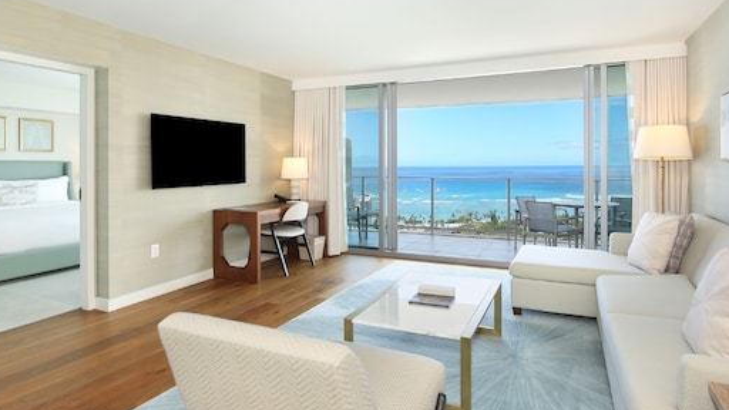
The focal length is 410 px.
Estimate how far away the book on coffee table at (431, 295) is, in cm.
259.8
